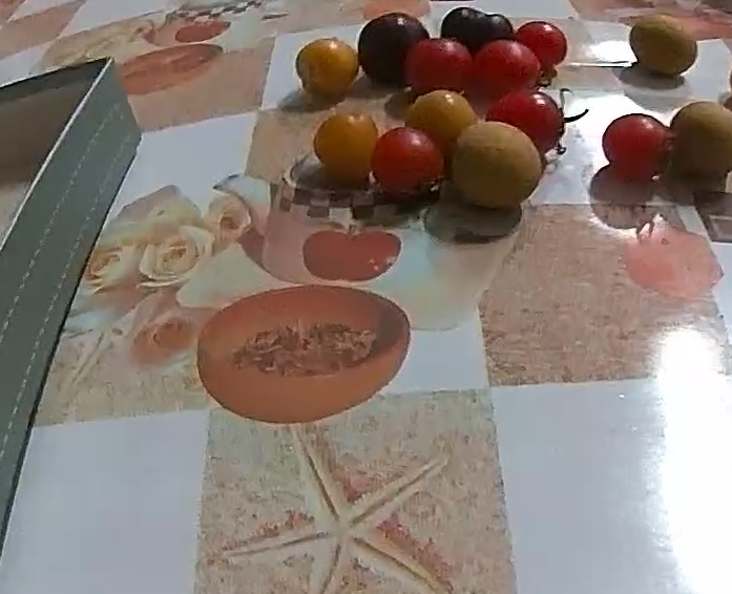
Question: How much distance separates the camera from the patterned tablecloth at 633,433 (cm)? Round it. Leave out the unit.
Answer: 13

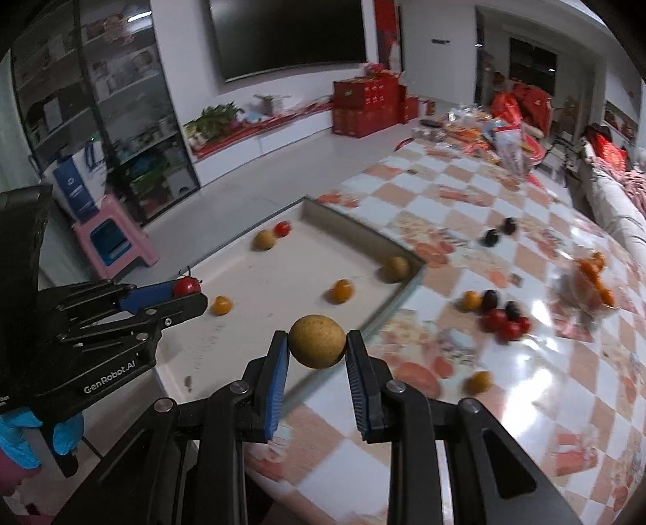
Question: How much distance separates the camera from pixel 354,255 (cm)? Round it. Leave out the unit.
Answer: 33

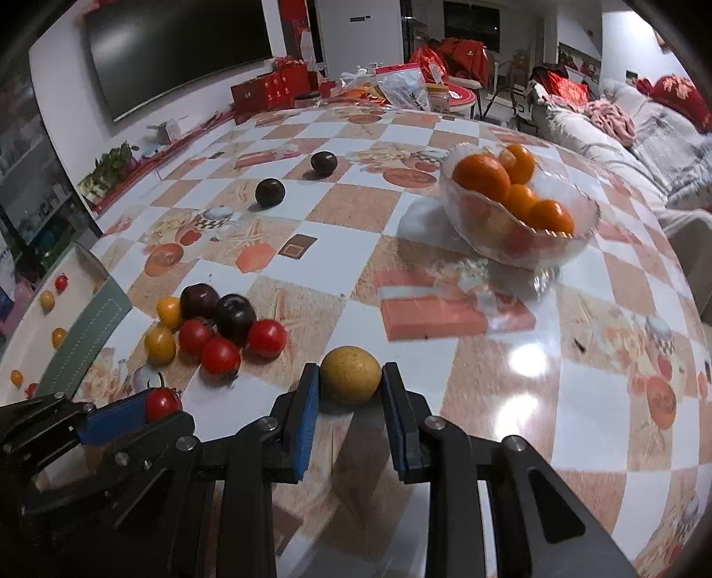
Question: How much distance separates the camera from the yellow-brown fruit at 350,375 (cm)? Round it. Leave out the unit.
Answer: 11

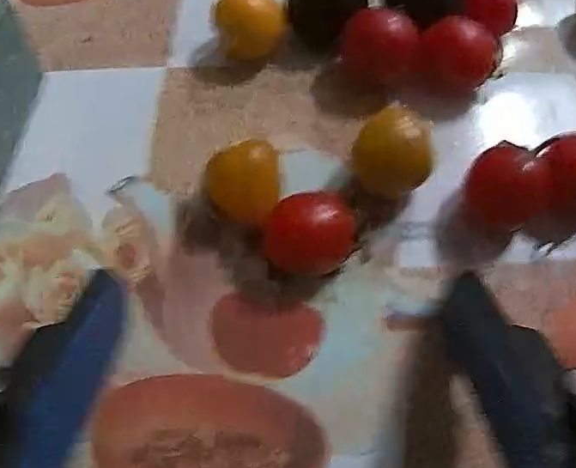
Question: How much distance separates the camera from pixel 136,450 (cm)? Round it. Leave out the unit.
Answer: 11

